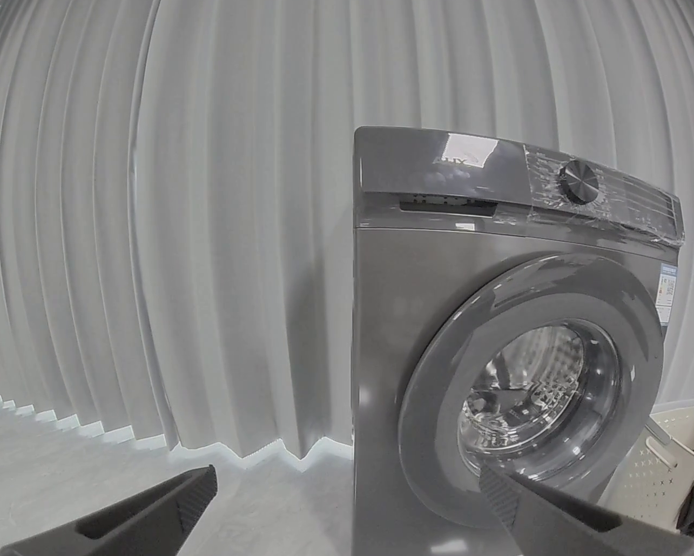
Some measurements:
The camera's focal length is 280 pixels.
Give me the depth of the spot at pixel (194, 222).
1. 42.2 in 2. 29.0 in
2
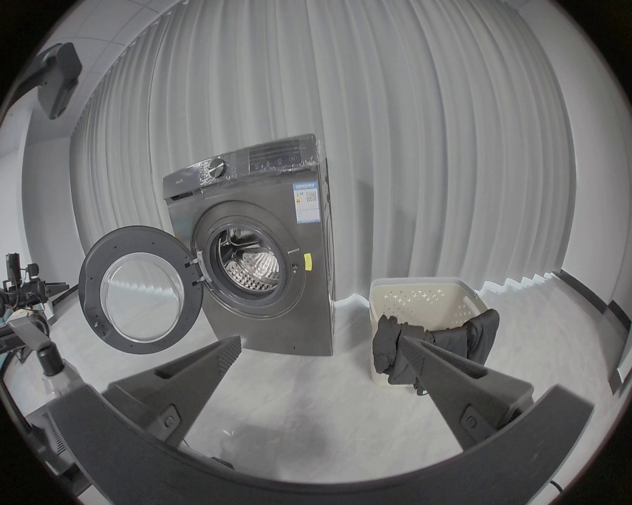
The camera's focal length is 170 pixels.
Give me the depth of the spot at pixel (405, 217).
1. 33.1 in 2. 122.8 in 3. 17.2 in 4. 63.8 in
1
